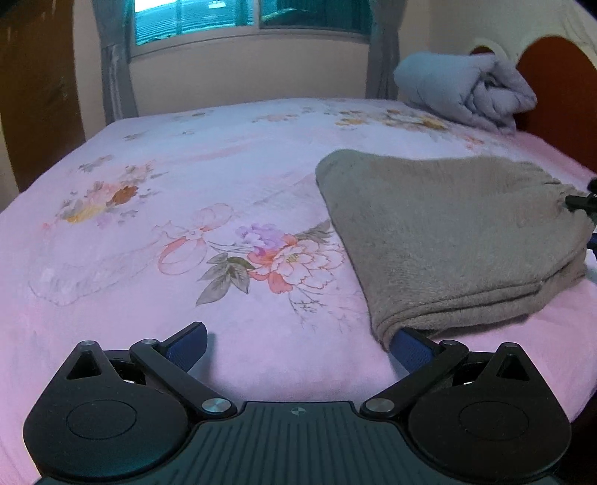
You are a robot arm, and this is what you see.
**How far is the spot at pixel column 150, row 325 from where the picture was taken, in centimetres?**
Looking through the camera, the spot at pixel column 150, row 325 is about 19.9 centimetres away.

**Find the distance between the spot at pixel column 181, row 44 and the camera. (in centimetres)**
Measured from the camera, the spot at pixel column 181, row 44 is 123.7 centimetres away.

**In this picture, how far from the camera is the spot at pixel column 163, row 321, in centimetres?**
In this image, the depth of the spot at pixel column 163, row 321 is roughly 20.2 centimetres.

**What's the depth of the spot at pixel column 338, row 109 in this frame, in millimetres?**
Looking through the camera, the spot at pixel column 338, row 109 is about 934 millimetres away.

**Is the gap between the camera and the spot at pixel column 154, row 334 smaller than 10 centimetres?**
no

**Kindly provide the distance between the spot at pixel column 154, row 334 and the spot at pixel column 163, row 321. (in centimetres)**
A straight line from the spot at pixel column 154, row 334 to the spot at pixel column 163, row 321 would be 1.4 centimetres long.

